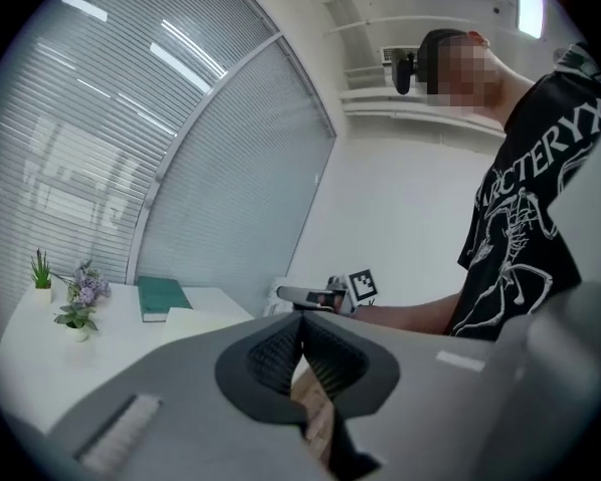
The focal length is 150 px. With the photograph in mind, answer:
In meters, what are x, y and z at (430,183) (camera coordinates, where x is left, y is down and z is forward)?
(-1.188, -0.528, 1.075)

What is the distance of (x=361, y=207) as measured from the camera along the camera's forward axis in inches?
49.19

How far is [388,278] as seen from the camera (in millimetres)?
1073

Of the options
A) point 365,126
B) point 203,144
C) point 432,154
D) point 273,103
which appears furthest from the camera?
point 365,126

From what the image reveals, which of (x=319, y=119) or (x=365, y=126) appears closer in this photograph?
(x=319, y=119)

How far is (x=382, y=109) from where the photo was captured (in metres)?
1.228

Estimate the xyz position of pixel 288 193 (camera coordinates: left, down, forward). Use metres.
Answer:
(0.086, -0.346, 1.078)

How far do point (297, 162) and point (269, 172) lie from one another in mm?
296

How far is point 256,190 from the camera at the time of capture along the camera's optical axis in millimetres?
848

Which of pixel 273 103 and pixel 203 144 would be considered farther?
pixel 273 103

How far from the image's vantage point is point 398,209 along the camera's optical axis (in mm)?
1140

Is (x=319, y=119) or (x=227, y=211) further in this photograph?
(x=319, y=119)

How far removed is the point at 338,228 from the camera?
1280mm

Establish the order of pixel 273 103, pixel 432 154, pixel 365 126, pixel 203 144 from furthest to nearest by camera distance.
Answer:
pixel 365 126
pixel 432 154
pixel 273 103
pixel 203 144

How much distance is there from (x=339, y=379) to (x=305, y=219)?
1.297 metres

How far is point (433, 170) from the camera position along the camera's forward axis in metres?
1.079

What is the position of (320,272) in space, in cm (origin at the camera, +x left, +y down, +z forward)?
(-16.5, 27.3, 125.9)

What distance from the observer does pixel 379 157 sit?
1282mm

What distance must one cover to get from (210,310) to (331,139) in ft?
5.546

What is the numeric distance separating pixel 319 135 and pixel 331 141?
0.253m

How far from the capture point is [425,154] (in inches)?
44.51

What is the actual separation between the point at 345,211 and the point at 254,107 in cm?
101.9

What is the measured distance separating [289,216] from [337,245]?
46.4 cm
